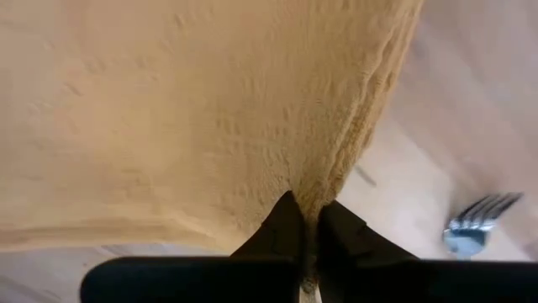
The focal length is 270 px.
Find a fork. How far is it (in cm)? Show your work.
Position in the image: (479, 225)
Opposite edges: (453, 252), (495, 194)
Apparent span = sqrt((495 - 453)^2 + (252 - 194)^2) = 72 px
Actual span: about 5.2 cm
Depth = focal length * actual span / apparent span = 270 * 5.2 / 72 = 19.5 cm
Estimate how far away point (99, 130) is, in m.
0.171
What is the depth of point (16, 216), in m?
0.203
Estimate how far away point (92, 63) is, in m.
0.153
